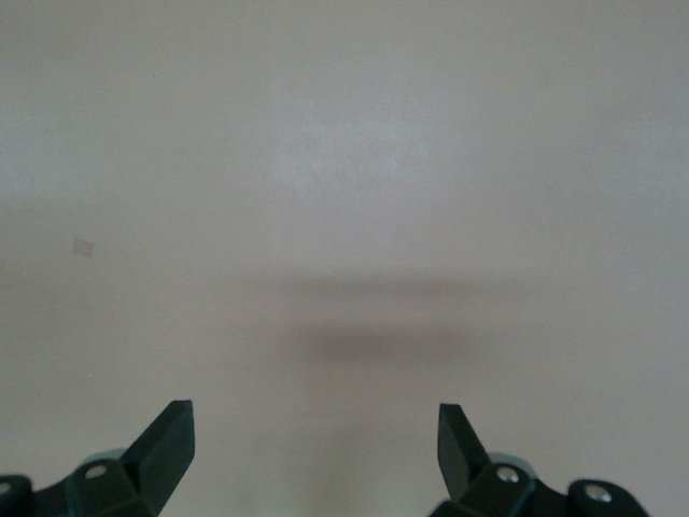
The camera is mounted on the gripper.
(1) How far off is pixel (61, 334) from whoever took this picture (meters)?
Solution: About 0.615 meters.
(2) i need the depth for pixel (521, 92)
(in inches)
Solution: About 21.2 inches.
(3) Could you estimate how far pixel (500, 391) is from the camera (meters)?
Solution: About 0.596 meters.
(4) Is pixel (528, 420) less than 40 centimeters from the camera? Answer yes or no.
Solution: No.
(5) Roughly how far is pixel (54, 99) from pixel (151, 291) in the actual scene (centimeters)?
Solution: About 29.4 centimeters.
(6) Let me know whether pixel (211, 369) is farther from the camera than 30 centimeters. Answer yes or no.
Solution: Yes.
